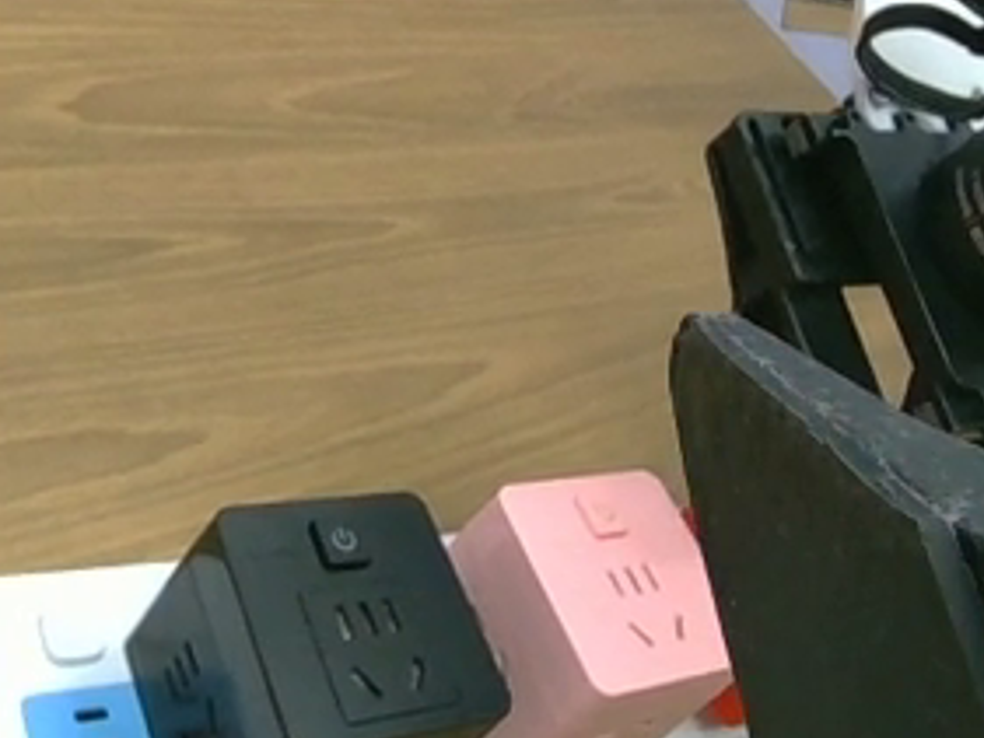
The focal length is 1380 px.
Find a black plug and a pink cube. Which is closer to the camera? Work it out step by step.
Black plug: pixel (316, 676), depth ≈ 28.9 cm
Pink cube: pixel (590, 582), depth ≈ 34.3 cm
Depths: 28.9 < 34.3
Closer to the camera: black plug
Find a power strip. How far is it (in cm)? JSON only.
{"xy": [12, 641], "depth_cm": 32.5}
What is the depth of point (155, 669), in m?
0.319
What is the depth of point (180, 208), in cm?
51.0
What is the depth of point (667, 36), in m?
0.823
